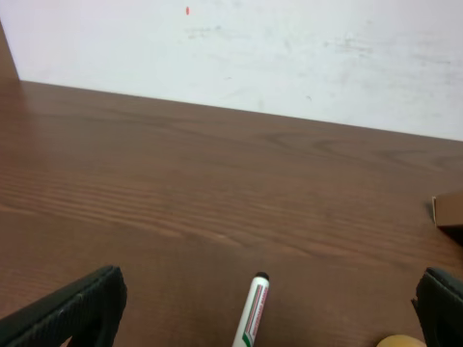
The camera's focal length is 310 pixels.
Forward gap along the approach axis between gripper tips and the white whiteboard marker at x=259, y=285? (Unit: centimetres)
Roughly 13 centimetres ahead of the tips.
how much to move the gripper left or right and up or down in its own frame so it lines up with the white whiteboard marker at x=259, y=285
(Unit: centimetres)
Move 1 centimetre left and 13 centimetres down.
